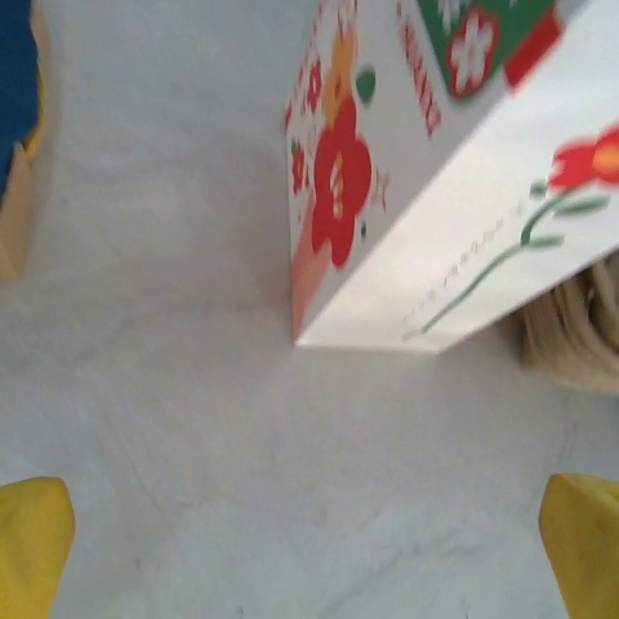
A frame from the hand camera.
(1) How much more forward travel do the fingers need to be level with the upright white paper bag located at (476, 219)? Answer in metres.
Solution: About 0.131 m along the axis.
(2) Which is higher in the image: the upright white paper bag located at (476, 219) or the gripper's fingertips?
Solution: The upright white paper bag located at (476, 219) is higher in the image.
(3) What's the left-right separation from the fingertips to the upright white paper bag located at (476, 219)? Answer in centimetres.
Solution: 7.0 cm to the right, approximately.
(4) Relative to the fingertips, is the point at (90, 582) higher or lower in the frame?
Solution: In the frame, the point at (90, 582) appears lower than the fingertips.
